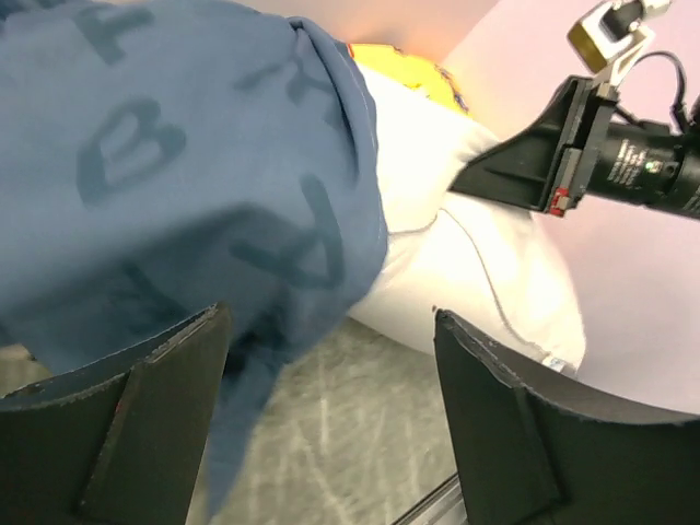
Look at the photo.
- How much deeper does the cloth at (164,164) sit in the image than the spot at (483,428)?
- approx. 7.2 cm
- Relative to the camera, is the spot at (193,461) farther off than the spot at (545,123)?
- no
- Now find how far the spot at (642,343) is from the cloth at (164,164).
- approx. 81.9 cm
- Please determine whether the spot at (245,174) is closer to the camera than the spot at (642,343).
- yes
